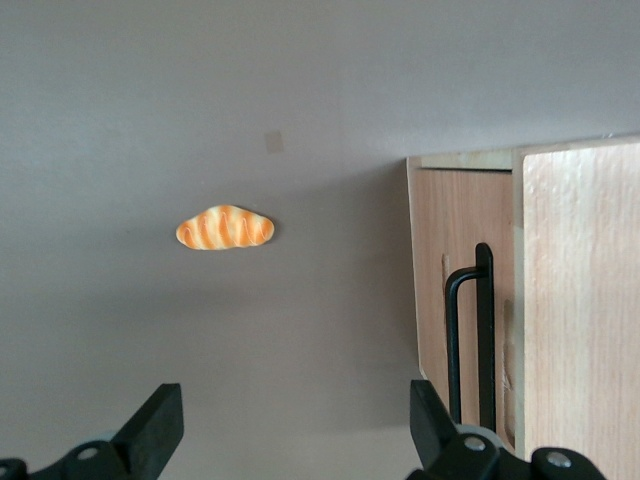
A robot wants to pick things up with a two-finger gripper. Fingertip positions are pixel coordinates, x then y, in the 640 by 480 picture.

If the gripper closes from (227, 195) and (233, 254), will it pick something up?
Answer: Yes

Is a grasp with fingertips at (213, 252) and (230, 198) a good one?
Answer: Yes

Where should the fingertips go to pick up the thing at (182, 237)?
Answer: [[225, 197], [228, 252]]

